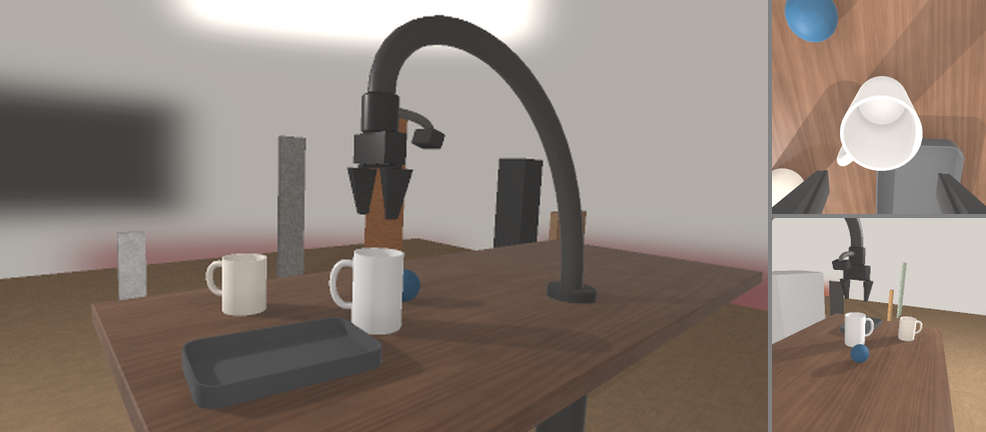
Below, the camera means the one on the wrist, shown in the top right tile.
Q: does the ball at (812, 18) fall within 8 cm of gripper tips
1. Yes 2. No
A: 2
